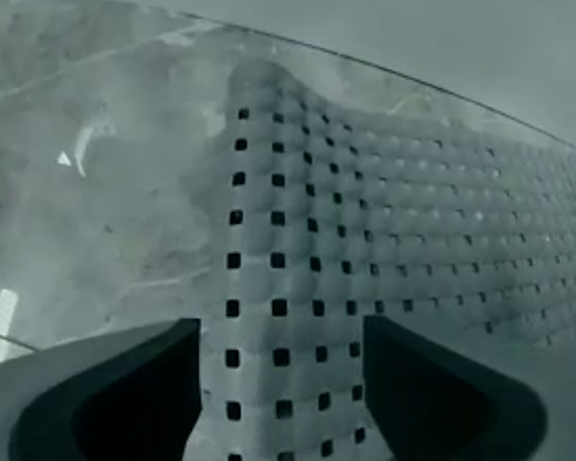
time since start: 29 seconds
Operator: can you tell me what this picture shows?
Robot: a gripper with two dark fingers is over a grayish mat full of holes, with part of the mat raised in a fold, on a pale marbled surface.
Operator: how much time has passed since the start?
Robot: 29 seconds have passed since the start.
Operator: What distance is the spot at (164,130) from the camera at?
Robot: Roughly 9.9 inches
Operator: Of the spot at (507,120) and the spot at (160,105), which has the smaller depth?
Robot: The spot at (160,105)
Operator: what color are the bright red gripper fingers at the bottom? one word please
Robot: black
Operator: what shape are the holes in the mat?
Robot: they're small squares with slightly rounded corners.
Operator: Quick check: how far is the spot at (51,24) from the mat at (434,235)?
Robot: Roughly 17.1 inches
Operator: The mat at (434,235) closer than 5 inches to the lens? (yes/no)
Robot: No
